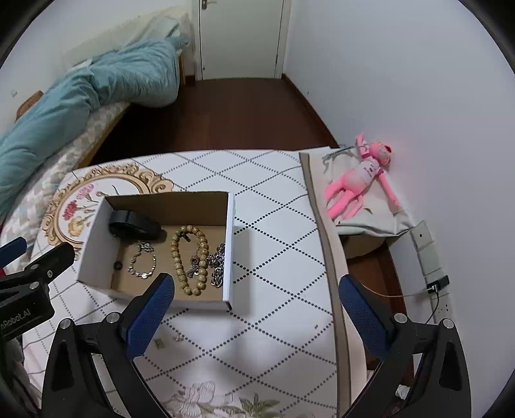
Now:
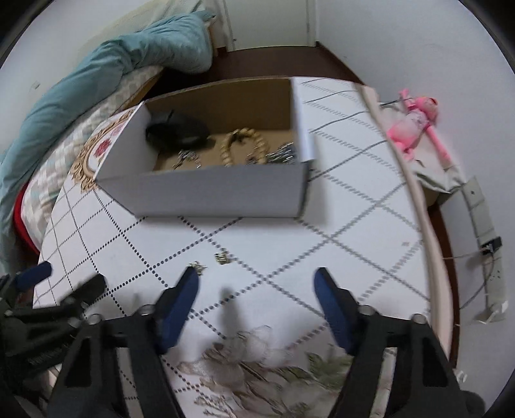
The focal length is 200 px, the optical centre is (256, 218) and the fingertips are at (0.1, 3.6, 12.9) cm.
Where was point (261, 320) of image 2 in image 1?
[207, 377]
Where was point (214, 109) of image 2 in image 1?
[164, 210]
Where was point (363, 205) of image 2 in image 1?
[283, 298]
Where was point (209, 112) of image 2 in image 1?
[161, 211]
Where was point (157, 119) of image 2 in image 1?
[118, 216]
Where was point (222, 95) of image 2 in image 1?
[171, 200]
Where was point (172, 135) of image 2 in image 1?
[131, 229]
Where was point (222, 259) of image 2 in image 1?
[177, 338]
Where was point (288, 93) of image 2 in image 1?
[225, 203]
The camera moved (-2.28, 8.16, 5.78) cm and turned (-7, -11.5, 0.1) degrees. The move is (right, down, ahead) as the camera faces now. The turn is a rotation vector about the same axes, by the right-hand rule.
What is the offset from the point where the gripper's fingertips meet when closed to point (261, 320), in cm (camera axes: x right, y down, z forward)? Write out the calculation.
Match in image 1: (207, 377)
Lens distortion: too large to triangulate
Depth ≈ 13.8 cm
Right of the camera ≈ 0.3 cm
Down from the camera ≈ 7.8 cm
From the fingertips = (right, down, depth) − fingertips = (0.3, 7.8, 13.8) − (0.1, 3.6, 12.9) = (0.2, 4.2, 0.9) cm
Between the fingers? no
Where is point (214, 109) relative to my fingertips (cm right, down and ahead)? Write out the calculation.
Match in image 1: (164, 210)
Lens distortion: too large to triangulate
Depth ≈ 19.6 cm
Right of the camera ≈ -4.8 cm
Down from the camera ≈ -12.2 cm
From the fingertips = (right, down, depth) − fingertips = (-4.8, -12.2, 19.6) − (0.1, 3.6, 12.9) = (-4.9, -15.8, 6.7) cm
Between the fingers? no
